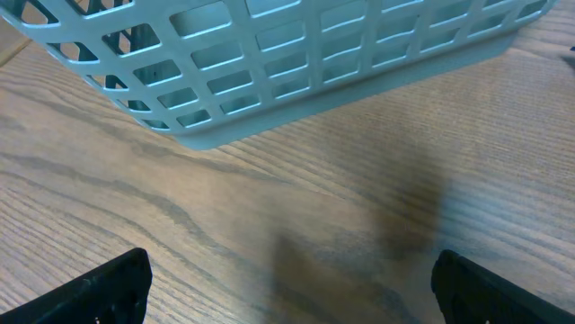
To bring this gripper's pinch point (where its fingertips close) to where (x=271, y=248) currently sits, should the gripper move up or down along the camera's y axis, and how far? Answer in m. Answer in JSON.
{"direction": "down", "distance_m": 0.024}

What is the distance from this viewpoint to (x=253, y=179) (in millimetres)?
226

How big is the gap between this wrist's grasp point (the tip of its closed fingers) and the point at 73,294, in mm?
57

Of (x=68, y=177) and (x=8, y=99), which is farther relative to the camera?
(x=8, y=99)

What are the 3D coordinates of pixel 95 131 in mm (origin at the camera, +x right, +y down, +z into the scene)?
(-187, -30, 279)

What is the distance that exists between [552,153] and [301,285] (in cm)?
19.3

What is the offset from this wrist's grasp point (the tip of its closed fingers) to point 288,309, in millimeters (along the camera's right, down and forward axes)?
(0, 56, 82)

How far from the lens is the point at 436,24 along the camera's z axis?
0.588ft

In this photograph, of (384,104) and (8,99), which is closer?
(384,104)

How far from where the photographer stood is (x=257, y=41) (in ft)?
0.502

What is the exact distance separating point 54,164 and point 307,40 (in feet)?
0.854

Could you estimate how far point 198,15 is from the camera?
30.0 centimetres

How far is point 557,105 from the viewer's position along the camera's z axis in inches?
8.48

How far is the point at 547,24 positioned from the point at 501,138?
0.446 ft

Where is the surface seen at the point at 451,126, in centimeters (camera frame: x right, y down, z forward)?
(12.3, -2.8, 22.1)

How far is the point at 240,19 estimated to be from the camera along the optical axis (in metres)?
0.138

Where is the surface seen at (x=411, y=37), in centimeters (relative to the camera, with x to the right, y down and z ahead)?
(7.6, -7.9, 18.2)

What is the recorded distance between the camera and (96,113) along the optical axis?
29.2 centimetres

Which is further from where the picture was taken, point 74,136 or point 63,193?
point 74,136

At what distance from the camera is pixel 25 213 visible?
0.244 m

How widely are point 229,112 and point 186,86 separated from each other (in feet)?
0.127

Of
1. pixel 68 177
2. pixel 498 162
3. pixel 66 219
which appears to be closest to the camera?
pixel 498 162

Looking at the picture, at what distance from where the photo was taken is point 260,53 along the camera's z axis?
16.0 centimetres

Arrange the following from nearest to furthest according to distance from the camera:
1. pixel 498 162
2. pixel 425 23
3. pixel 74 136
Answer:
pixel 425 23 < pixel 498 162 < pixel 74 136

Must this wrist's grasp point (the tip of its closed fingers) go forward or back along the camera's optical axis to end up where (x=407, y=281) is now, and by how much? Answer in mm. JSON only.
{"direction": "forward", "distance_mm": 79}

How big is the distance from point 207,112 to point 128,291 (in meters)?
0.142

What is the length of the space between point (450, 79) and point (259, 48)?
0.174m
